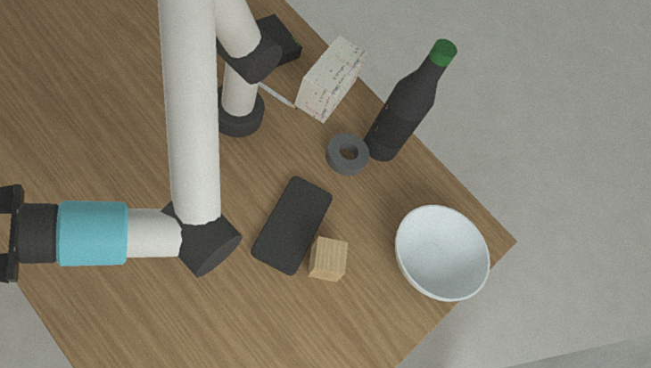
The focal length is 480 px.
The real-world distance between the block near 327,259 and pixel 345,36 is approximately 135.7 centimetres.
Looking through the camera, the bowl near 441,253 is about 73.1 centimetres away.
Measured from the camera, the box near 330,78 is 74.7 centimetres away.
